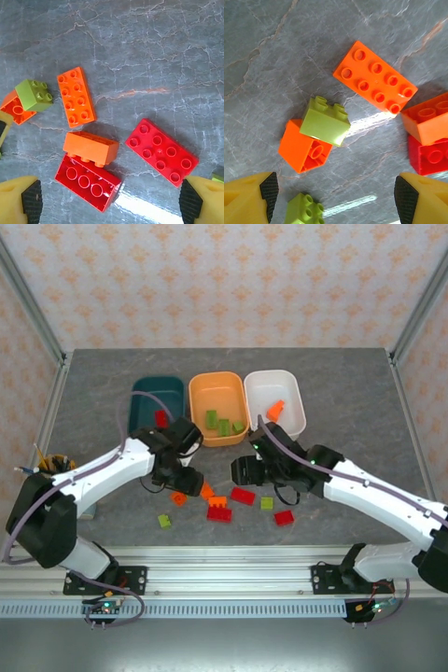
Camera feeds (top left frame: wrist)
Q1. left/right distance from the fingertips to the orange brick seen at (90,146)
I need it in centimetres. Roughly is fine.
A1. Roughly 2 cm left.

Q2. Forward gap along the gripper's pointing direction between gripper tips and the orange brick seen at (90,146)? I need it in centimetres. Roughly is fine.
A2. Roughly 12 cm.

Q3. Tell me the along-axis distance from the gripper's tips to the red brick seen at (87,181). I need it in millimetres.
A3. Roughly 115 mm ahead of the tips.

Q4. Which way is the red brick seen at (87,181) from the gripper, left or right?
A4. Left, I think.

